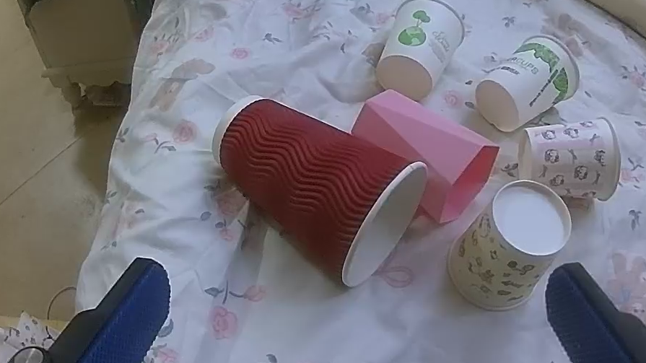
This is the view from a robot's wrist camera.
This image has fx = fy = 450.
[request] If this photo were flipped top-to-bottom, on which side of centre would the panda-print cup seen at 576,160 be: left or right? Answer in JSON.
[reply] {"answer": "right"}
[request] Does a tool sliding straight from the red ribbed cup seen at 319,180 to the patterned cream cup seen at 499,258 move toward the image's right edge? Answer in JSON.
[reply] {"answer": "yes"}
[request] Scanning the picture right to left like Arabic text, which would you reach first, the red ribbed cup seen at 319,180 or the panda-print cup seen at 576,160? Answer in JSON.
[reply] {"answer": "the panda-print cup"}
